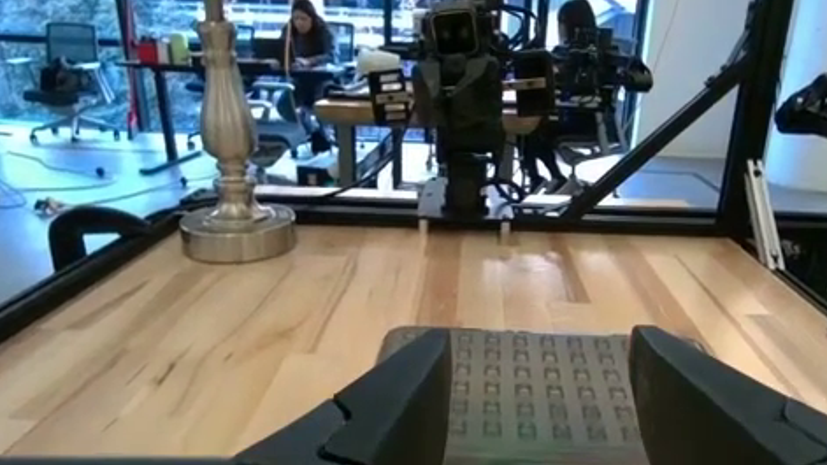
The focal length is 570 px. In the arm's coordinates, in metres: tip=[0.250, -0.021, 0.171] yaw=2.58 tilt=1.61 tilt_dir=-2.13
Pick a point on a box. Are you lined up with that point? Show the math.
Box: at (531, 372)
Where the gripper would land, going straight down: below the image
Offset right in the image ≈ 0.016 m
Offset up in the image ≈ 0.190 m
Image right, in the arm's axes = (cos(yaw), sin(yaw)) = (cos(2.58), sin(2.58)) = (-0.846, 0.533)
Image up, in the arm's axes = (-sin(yaw), cos(yaw)) = (-0.533, -0.846)
Move = offset right × image right + offset up × image up = 0.016 × (-0.846, 0.533) + 0.190 × (-0.533, -0.846) = (-0.115, -0.152) m
New position = tip + move = (0.250, -0.021) + (-0.115, -0.152) = (0.135, -0.173) m
Length of the move = √((-0.115)² + (-0.152)²) = 0.191 m
Lined up (within 0.02 m)? 0.191 ≥ 0.02, so no
